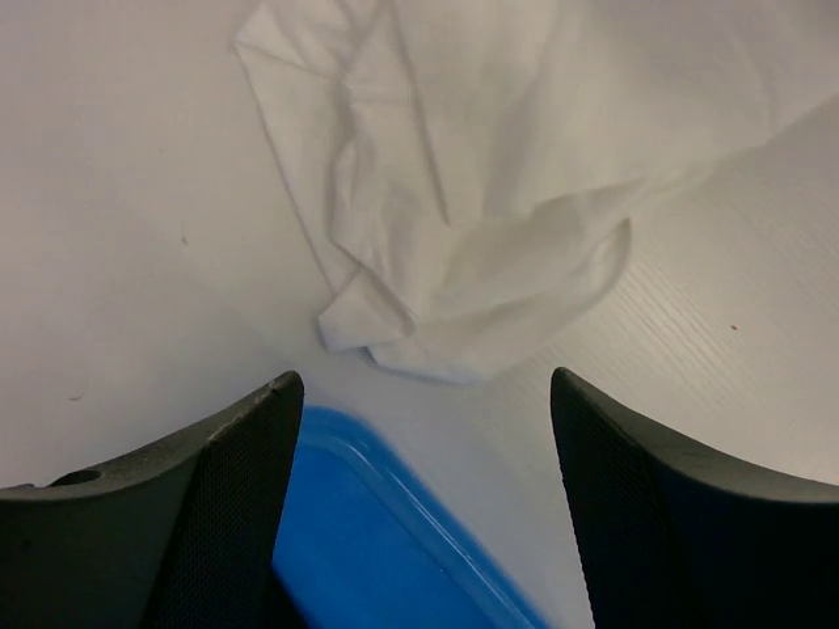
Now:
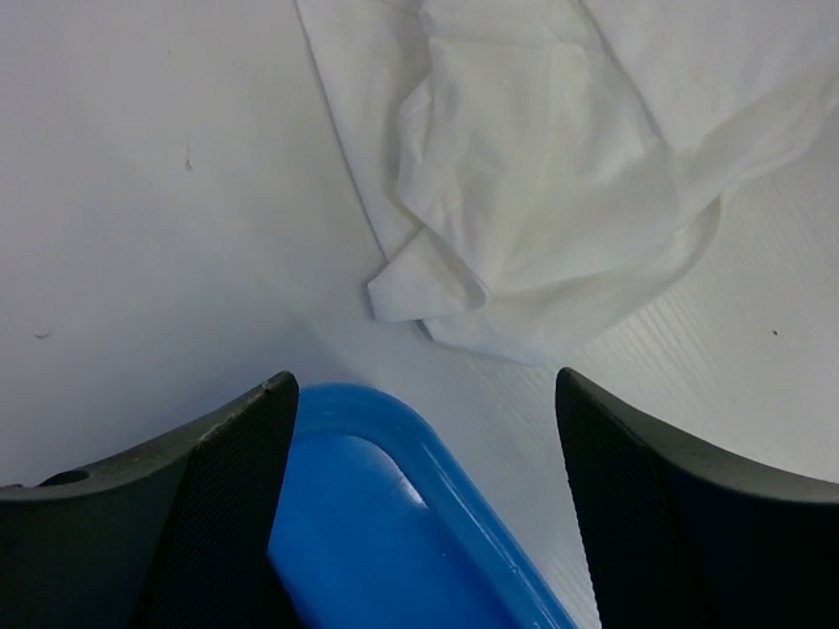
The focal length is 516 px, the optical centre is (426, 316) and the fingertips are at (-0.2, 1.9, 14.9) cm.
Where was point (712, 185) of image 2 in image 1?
[614, 213]
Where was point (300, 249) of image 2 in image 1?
[262, 293]
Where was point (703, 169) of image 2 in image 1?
[605, 199]
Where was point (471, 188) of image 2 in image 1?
[394, 227]
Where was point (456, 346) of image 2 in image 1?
[399, 370]
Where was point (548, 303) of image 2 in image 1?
[477, 327]
